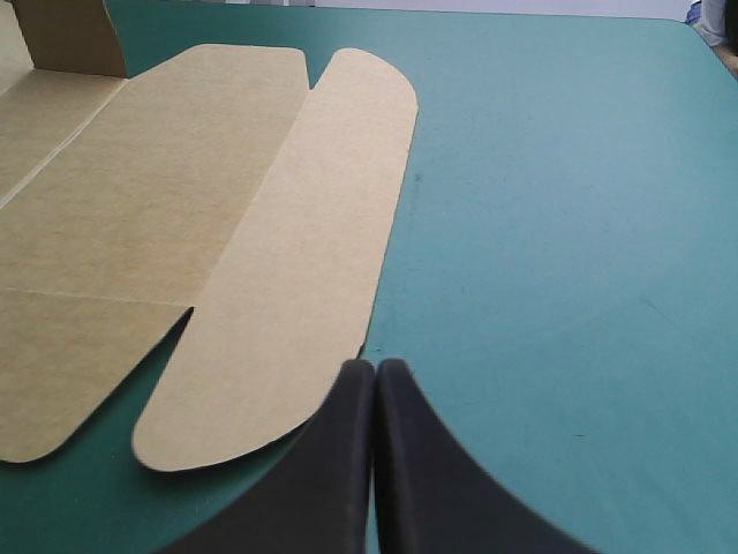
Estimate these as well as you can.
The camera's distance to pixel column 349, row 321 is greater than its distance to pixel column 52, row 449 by 0.060 m.
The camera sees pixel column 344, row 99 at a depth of 0.530 m.
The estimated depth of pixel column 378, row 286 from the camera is 0.353 m.
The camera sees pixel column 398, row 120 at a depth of 0.504 m.
